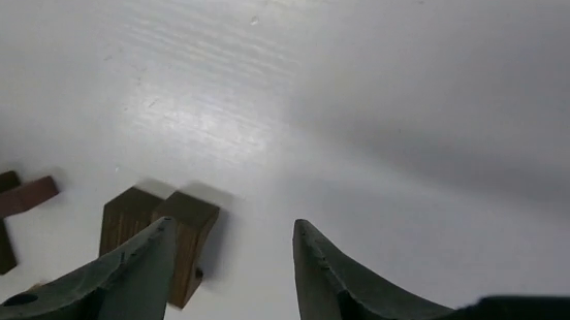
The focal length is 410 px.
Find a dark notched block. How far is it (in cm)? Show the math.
Location: (27, 196)
Opposite edges: (19, 185), (28, 208)
Size in the image = √((28 - 19)² + (208 - 185)²) = 25 px
Actual size ≈ 1.5 cm
Depth = focal length × actual size / size in the image = 410 × 1.5 / 25 = 24.6 cm
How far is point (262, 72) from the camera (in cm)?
20.2
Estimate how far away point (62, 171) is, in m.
0.266
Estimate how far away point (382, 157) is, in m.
0.199
